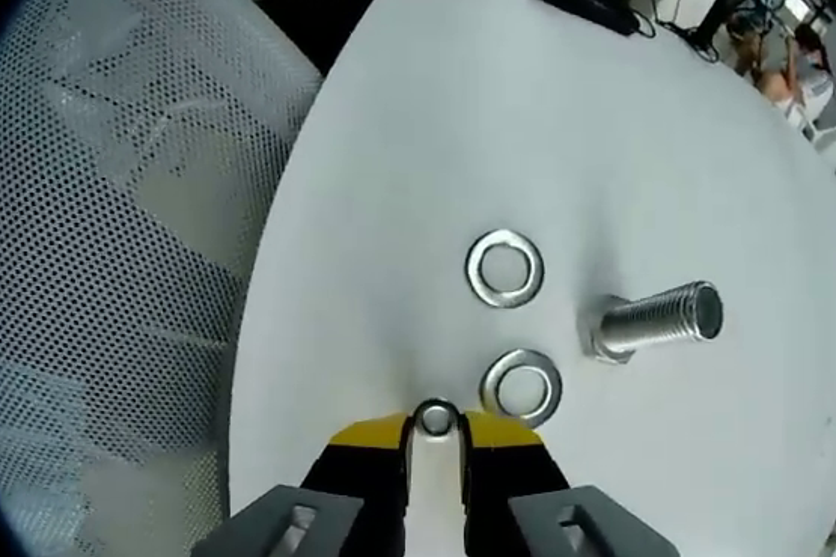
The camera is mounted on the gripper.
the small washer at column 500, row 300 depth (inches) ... 5
